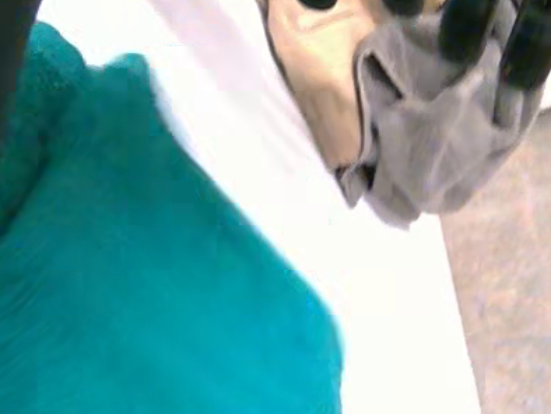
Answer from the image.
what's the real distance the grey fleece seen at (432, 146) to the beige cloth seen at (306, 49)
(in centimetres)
About 12.6 centimetres.
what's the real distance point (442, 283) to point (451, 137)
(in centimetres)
About 27.2 centimetres.
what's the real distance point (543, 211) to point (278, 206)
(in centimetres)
About 53.0 centimetres.
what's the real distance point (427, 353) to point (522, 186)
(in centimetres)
About 37.6 centimetres.
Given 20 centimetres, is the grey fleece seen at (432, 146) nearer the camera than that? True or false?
False.
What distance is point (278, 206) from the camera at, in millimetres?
About 324 millimetres.
